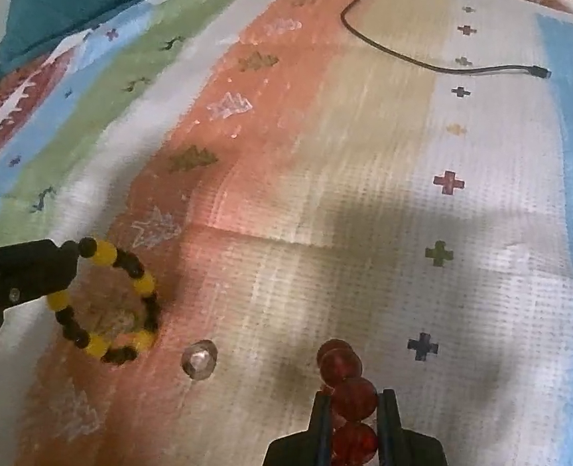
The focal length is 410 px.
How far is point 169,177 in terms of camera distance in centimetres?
30.5

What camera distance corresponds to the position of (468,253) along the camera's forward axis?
21.9 centimetres

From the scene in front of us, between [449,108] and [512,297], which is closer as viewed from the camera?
[512,297]

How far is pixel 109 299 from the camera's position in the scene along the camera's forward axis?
0.827 ft

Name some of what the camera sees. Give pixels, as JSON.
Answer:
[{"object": "clear silver bead", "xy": [200, 360]}, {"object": "red beaded bracelet", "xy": [353, 399]}, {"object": "full ring", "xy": [111, 307]}]

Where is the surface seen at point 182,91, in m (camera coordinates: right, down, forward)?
(-0.104, -0.138, 0.373)

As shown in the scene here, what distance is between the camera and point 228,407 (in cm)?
20.1

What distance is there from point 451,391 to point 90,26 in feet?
2.32

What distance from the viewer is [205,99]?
1.167ft

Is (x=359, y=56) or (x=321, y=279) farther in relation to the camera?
(x=359, y=56)

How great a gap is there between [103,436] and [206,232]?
144 millimetres

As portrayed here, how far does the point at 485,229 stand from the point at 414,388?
10.7 centimetres

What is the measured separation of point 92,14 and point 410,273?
672mm

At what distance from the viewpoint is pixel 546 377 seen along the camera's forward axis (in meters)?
0.17

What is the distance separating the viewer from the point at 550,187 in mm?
236

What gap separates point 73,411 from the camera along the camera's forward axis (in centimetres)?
20.8

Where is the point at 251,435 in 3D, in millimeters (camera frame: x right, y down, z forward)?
(-21, 101, 190)

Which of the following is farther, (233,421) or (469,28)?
(469,28)
